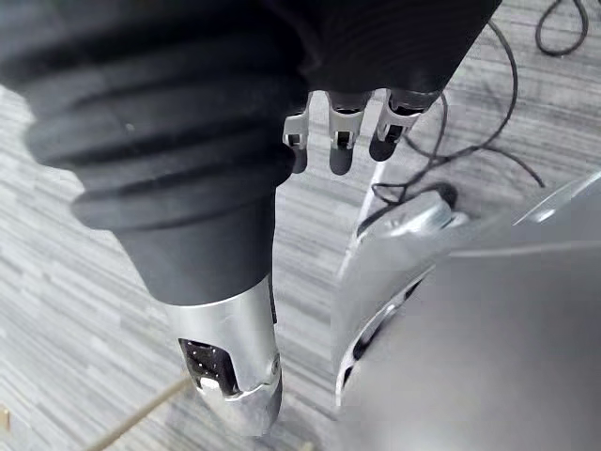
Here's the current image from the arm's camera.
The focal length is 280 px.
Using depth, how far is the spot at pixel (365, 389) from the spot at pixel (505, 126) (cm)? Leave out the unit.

59.2

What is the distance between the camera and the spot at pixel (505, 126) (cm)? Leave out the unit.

51.1

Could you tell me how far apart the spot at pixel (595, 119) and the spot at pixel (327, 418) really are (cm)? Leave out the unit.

79.9

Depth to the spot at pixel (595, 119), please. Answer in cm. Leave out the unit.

45.9

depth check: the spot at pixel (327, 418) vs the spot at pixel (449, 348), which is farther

spot at pixel (327, 418)

